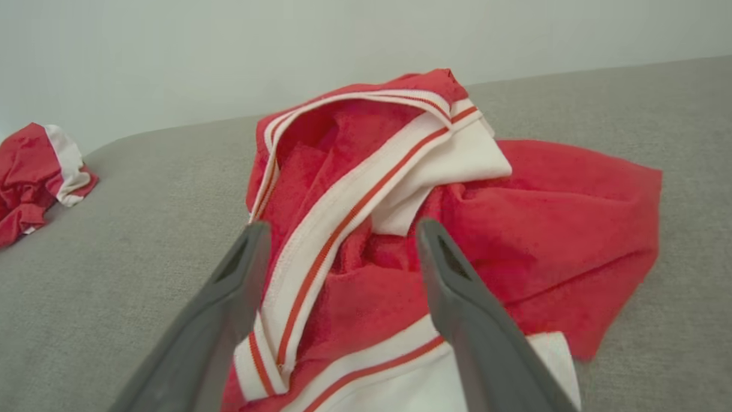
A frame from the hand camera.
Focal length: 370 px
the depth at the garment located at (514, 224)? In this image, the depth of the garment located at (514, 224) is roughly 6.9 in.
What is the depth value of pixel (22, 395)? The camera is separated from pixel (22, 395) by 9.3 in.
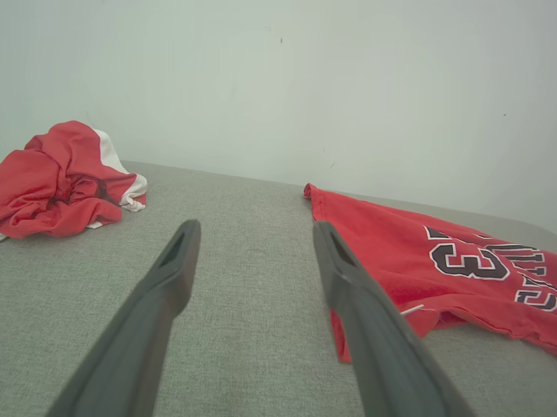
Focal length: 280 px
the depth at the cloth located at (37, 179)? In this image, the depth of the cloth located at (37, 179) is roughly 10.3 in.
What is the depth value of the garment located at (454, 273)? The camera is separated from the garment located at (454, 273) by 13.8 in.
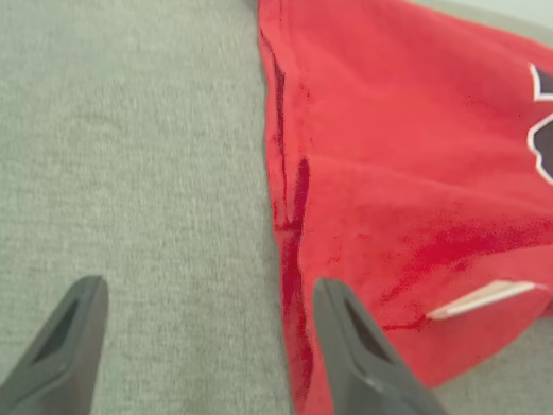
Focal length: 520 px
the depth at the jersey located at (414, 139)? In this image, the depth of the jersey located at (414, 139) is roughly 10.3 in.
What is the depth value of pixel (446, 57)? The camera is separated from pixel (446, 57) by 11.8 in.
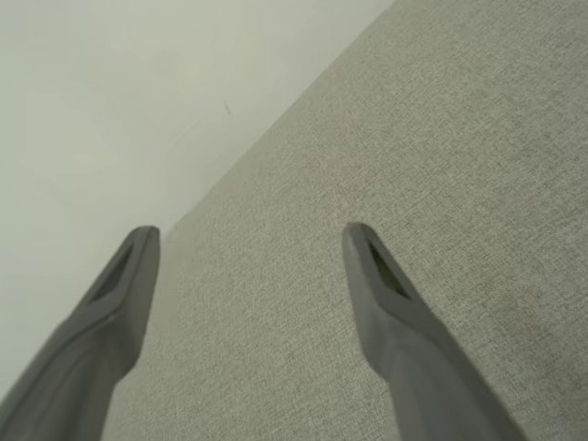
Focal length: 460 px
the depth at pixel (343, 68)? In this image, the depth of pixel (343, 68) is roughly 15.7 in.
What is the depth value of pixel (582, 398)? The camera is separated from pixel (582, 398) by 5.7 in.
